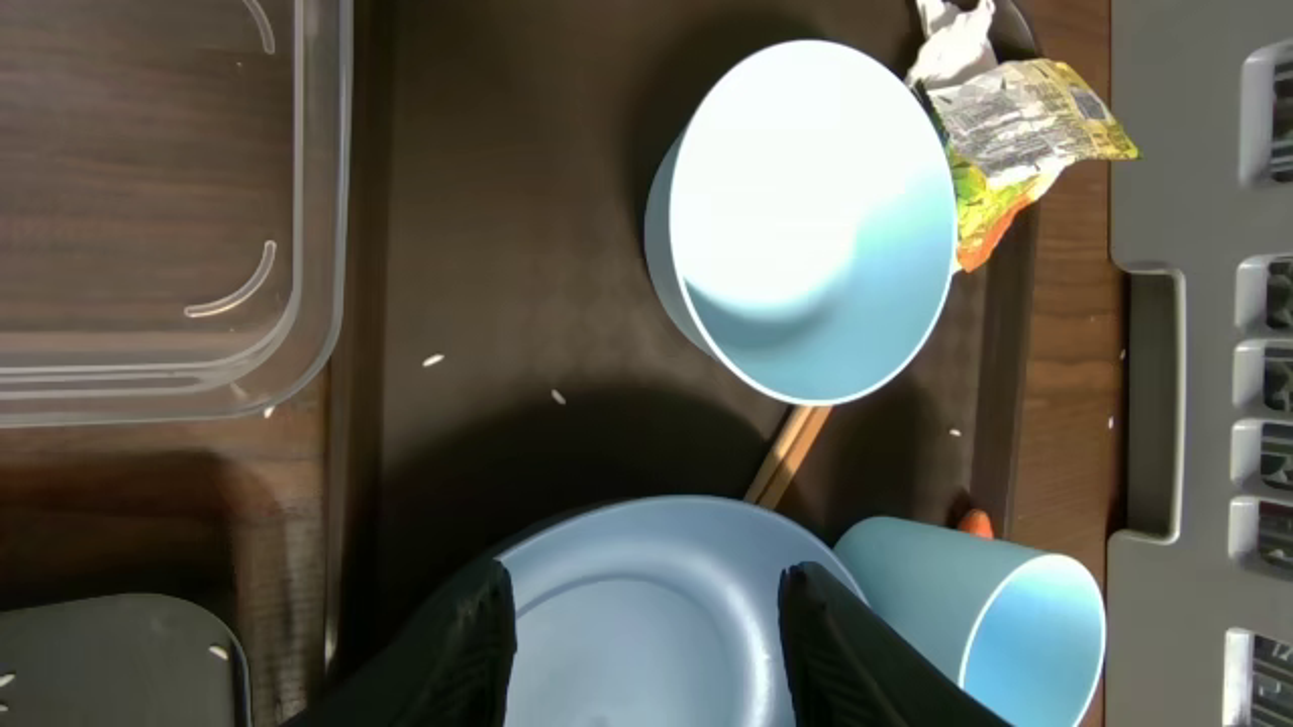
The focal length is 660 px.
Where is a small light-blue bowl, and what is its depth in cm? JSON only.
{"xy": [801, 202], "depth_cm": 26.1}
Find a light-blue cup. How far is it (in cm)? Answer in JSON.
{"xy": [940, 574], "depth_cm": 23.9}
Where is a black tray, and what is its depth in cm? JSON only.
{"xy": [528, 99], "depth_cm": 22.2}
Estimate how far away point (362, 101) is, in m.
0.199
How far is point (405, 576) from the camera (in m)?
0.215
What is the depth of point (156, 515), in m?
0.187
